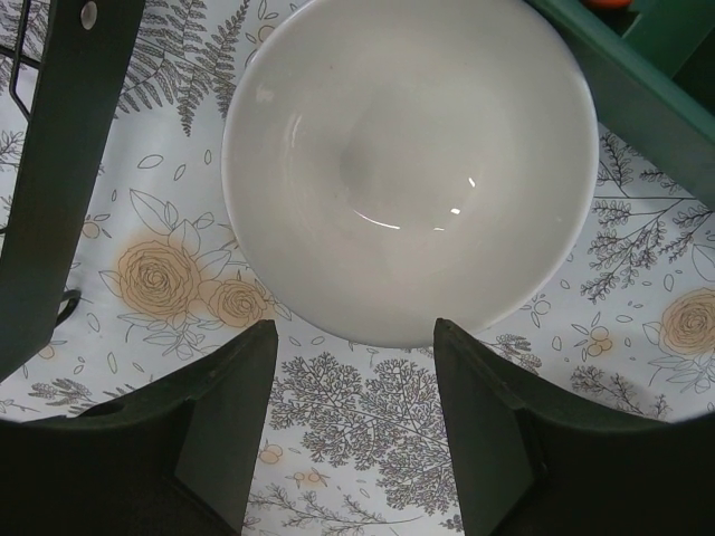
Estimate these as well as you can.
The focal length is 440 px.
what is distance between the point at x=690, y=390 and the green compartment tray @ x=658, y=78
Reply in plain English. Estimated: 21.0 cm.
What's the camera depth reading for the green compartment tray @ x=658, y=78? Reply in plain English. The depth is 10.9 cm.
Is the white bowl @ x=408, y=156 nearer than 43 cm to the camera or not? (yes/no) Yes.
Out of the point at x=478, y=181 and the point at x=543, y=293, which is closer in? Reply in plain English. I'd say the point at x=478, y=181.
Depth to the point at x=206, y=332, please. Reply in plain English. Approximately 22.7 cm.
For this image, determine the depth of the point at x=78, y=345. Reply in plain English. 22.8 cm or so.
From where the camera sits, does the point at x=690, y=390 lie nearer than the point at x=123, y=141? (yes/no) No.
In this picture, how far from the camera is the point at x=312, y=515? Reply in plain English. About 27.3 cm from the camera.
